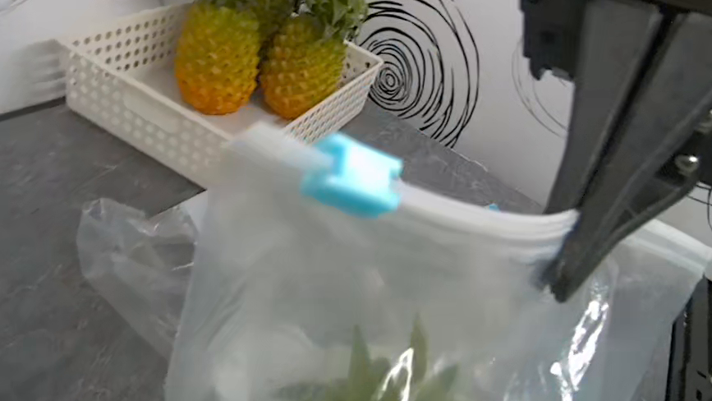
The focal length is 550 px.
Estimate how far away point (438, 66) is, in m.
0.88
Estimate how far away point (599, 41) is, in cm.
15.9
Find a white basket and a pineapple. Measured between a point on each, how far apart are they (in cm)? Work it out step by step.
White basket: pixel (121, 89), depth ≈ 55.9 cm
Pineapple: pixel (215, 55), depth ≈ 65.0 cm
Offset in the image plane ≈ 8.2 cm
Depth offset = 65.0 − 55.9 = 9.1 cm
Total distance = √(offset in the image plane² + depth offset²) = √(8.2² + 9.1²) = 12.2 cm
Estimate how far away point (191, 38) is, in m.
0.65
